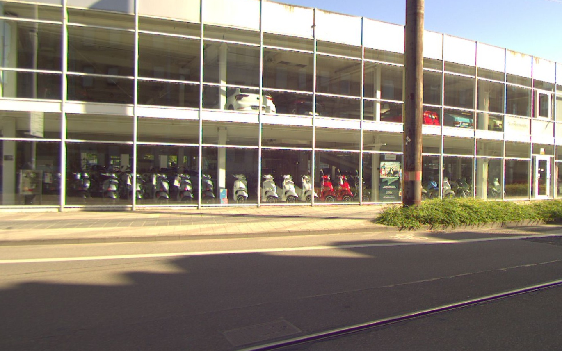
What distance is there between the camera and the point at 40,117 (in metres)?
13.7

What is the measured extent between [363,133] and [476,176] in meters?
7.14

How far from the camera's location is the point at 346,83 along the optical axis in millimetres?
23210

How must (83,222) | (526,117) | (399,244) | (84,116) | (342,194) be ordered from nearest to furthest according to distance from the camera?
(399,244)
(83,222)
(84,116)
(342,194)
(526,117)

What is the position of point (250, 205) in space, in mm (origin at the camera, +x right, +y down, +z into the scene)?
(-1037, 979, 13824)

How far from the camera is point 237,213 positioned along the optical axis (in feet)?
38.4

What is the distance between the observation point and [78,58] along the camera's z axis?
1939 cm

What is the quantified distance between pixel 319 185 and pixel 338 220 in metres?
5.33

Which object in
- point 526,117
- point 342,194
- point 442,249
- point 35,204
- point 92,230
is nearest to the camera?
point 442,249

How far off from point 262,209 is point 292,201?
2.25 m

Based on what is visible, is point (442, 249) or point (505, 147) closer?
point (442, 249)

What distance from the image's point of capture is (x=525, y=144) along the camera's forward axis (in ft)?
64.7

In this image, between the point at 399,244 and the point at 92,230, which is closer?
the point at 399,244

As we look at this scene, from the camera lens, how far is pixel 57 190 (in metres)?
12.7

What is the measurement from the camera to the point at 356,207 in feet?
44.4

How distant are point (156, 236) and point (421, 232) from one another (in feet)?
19.9

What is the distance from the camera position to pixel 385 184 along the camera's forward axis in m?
17.1

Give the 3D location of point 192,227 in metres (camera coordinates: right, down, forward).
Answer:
(-2.01, 1.13, 9.35)

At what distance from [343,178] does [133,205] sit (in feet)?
26.0

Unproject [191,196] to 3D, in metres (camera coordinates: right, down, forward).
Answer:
(-2.98, 0.67, 13.78)

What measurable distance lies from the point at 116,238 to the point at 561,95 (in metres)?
23.5

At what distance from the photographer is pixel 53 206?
12.7 meters

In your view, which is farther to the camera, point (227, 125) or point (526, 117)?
point (526, 117)
